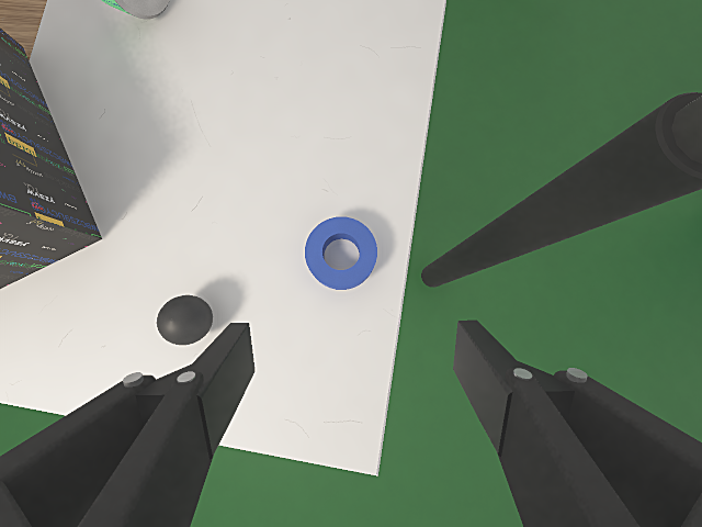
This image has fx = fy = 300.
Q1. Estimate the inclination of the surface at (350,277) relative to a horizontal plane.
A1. 0°.

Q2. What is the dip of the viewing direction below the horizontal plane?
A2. 80°.

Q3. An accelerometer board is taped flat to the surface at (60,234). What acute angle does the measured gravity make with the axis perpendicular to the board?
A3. 90°.

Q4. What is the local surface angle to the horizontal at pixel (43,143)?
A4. 90°.

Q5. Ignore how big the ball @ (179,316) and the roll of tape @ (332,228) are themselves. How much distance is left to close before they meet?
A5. 8.7 cm.

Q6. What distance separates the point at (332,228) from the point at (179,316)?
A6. 13.6 cm.

